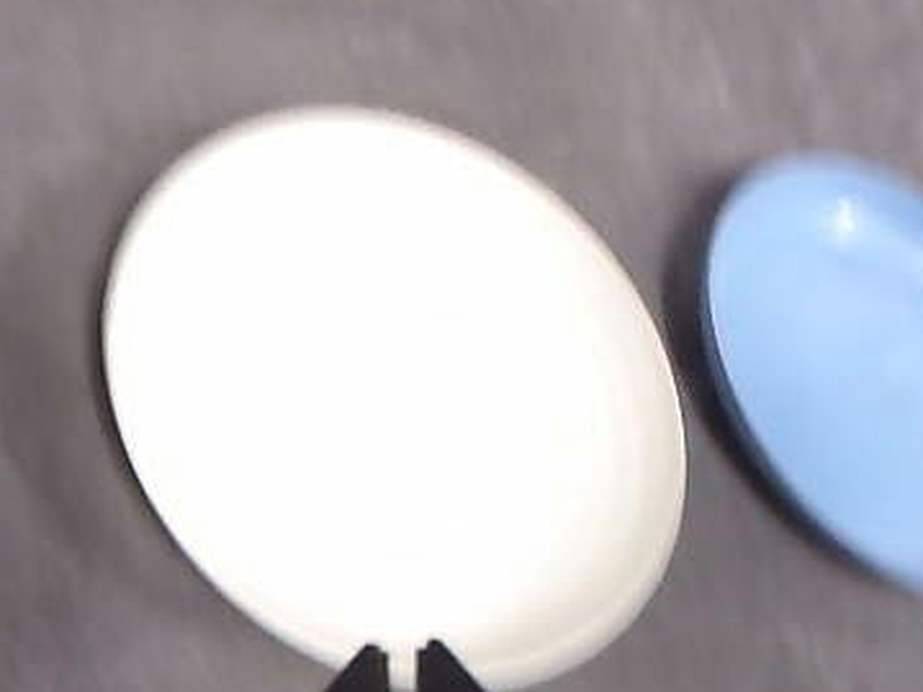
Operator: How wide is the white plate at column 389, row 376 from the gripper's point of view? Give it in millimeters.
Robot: About 203 mm
